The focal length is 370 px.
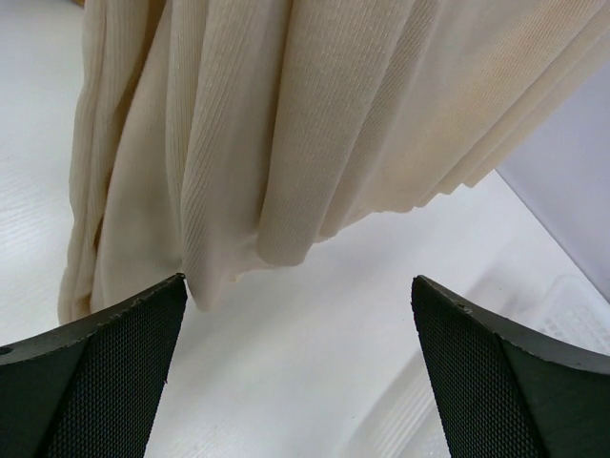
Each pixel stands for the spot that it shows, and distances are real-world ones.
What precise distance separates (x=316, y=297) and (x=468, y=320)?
1.006 ft

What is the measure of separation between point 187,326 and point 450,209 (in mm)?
391

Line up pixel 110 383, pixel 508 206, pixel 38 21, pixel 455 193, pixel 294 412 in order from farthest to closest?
pixel 508 206
pixel 455 193
pixel 38 21
pixel 294 412
pixel 110 383

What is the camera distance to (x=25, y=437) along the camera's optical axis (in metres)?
0.065

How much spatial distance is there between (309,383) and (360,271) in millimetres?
138

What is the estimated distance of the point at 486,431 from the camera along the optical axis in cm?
8.9

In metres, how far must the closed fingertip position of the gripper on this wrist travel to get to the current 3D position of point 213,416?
0.232

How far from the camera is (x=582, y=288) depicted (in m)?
0.414

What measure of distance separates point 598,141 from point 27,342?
2.193 feet

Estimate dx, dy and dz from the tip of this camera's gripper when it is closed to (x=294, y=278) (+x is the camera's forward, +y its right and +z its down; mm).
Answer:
(250, -7, 29)

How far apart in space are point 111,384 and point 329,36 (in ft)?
0.422

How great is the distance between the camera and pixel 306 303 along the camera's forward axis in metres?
0.393

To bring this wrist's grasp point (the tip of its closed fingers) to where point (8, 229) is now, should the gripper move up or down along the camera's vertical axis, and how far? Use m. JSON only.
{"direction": "up", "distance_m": 0.023}

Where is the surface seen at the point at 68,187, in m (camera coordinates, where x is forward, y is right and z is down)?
(0.344, -0.220, -0.042)

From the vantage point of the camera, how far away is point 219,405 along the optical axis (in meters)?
0.324

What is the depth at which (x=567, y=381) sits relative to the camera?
6.2 cm

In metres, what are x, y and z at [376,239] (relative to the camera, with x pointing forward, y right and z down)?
(0.462, 0.089, 0.009)

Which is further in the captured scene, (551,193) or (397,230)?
(551,193)

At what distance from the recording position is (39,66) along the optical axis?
378 mm

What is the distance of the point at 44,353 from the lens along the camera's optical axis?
2.90 inches

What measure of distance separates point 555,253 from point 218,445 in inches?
22.52

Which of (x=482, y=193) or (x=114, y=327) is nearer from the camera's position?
(x=114, y=327)

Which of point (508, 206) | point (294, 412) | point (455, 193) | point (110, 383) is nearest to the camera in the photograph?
point (110, 383)

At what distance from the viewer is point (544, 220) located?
2.063 feet

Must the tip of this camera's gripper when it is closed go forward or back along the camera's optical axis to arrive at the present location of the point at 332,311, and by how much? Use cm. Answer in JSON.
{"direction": "forward", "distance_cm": 25.2}

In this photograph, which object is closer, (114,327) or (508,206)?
(114,327)

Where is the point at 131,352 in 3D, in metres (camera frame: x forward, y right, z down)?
(0.102, -0.048, 0.033)
